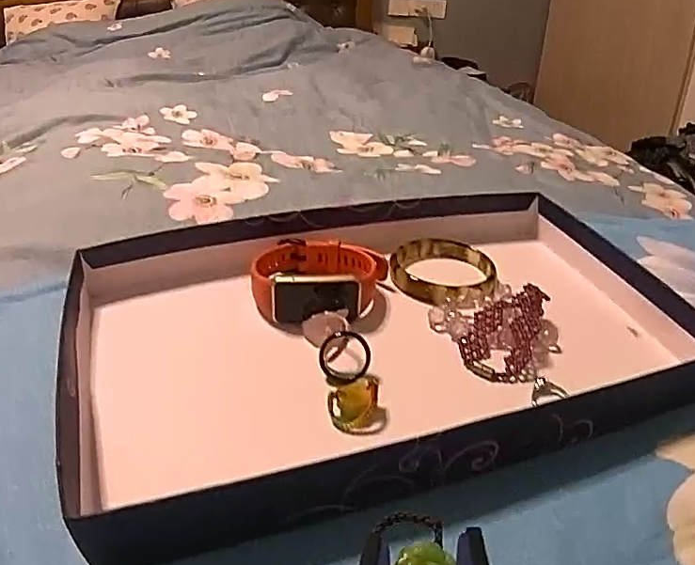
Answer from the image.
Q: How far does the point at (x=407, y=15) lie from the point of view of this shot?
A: approx. 2313 millimetres
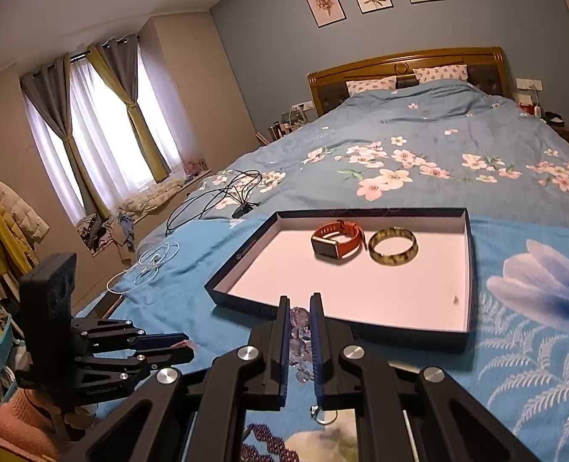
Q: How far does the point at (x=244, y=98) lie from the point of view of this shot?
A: approx. 2826 millimetres
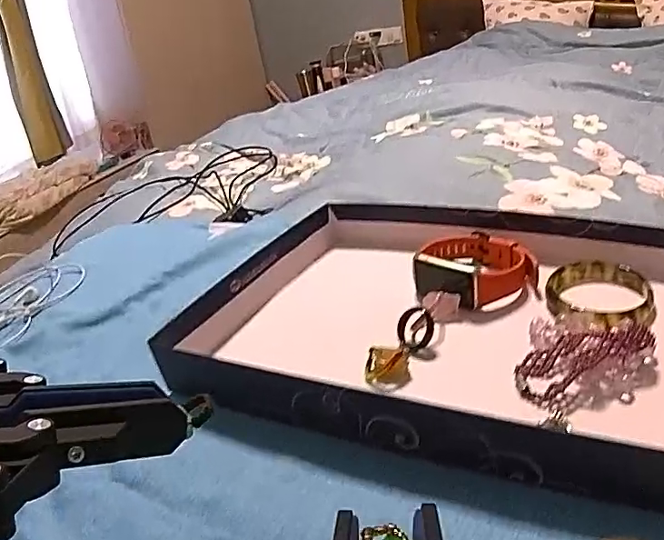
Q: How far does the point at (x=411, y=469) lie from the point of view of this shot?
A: approx. 208 millimetres
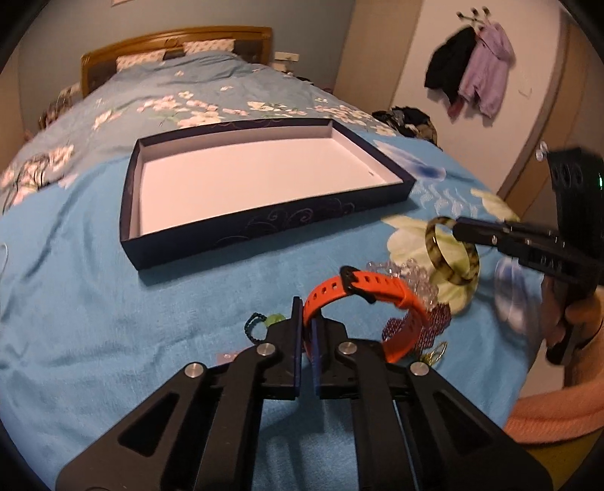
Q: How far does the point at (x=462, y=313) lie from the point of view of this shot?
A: approx. 166 millimetres
